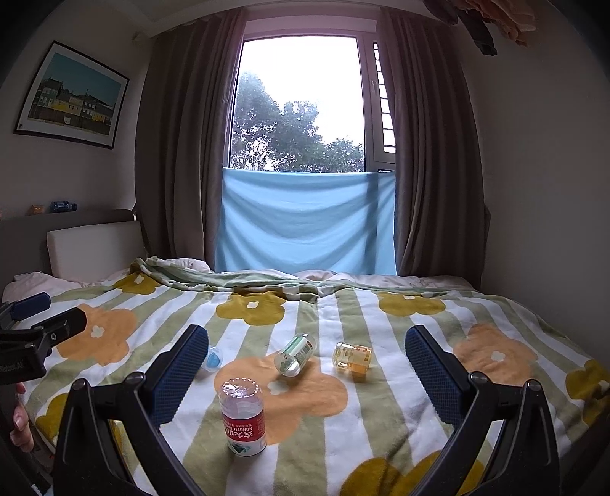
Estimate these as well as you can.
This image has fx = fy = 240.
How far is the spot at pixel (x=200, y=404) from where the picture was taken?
Around 346 mm.
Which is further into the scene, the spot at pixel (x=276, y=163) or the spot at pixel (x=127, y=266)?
The spot at pixel (x=276, y=163).
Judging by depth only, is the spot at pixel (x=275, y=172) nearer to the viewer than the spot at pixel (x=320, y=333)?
No.
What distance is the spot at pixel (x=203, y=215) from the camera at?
Around 1182 mm.
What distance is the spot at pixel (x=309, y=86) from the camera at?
Around 1194 mm.
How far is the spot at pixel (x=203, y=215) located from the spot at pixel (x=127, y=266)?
Around 514 mm.
